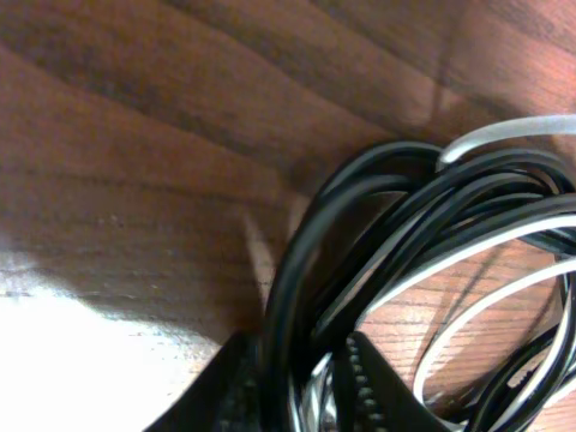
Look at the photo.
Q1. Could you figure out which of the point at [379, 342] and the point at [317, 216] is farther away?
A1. point at [379, 342]

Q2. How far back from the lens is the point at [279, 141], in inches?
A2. 3.1

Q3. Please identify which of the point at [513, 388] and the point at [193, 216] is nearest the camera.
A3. point at [193, 216]

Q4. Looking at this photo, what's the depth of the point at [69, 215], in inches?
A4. 2.8

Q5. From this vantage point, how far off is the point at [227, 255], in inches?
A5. 3.4

